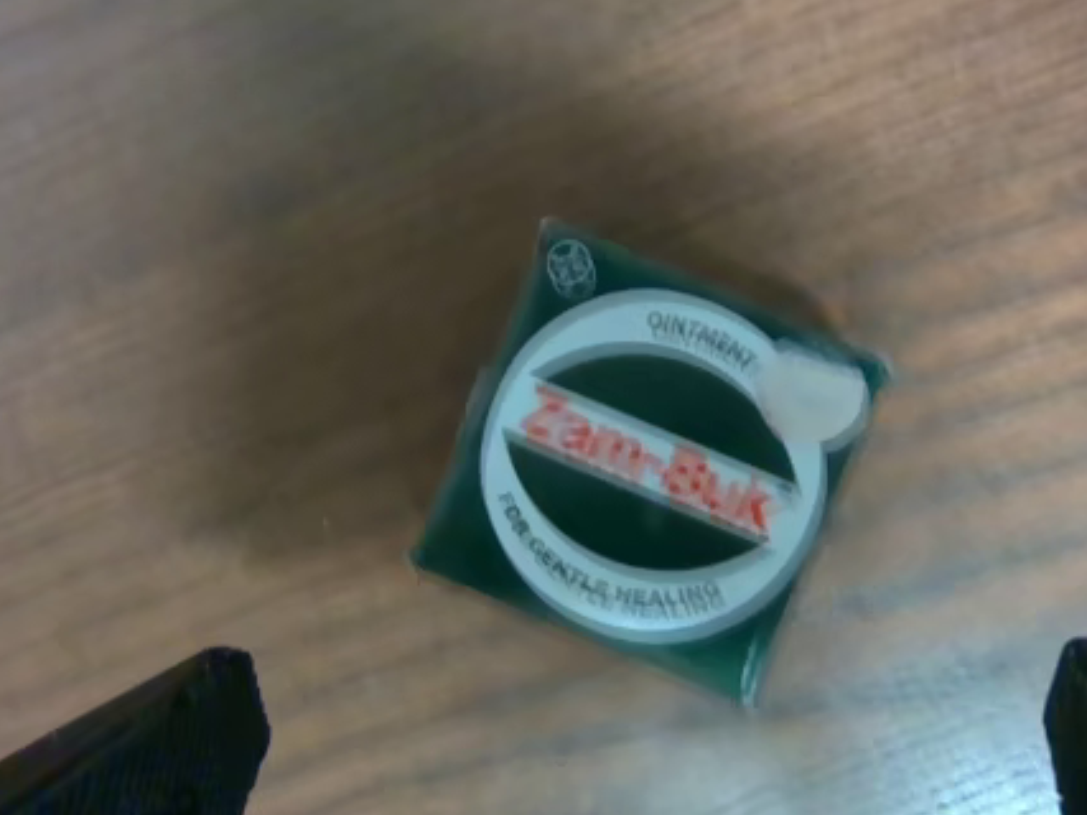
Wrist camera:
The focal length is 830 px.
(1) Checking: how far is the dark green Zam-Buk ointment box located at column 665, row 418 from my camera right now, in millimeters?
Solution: Around 137 mm
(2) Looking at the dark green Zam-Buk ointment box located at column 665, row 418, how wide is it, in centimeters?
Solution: Around 6.1 cm
